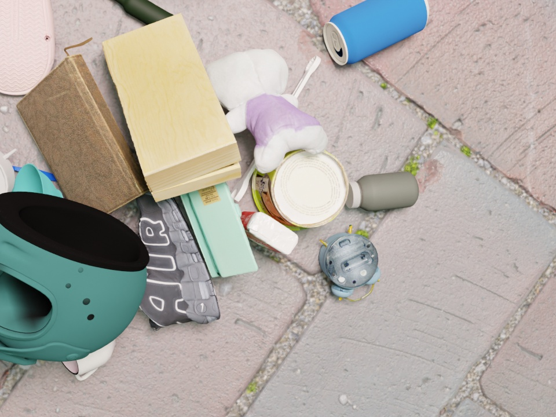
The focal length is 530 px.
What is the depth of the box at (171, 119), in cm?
73.4
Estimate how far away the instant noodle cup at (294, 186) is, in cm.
82.2
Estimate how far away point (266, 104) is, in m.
0.729
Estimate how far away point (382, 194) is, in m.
0.830
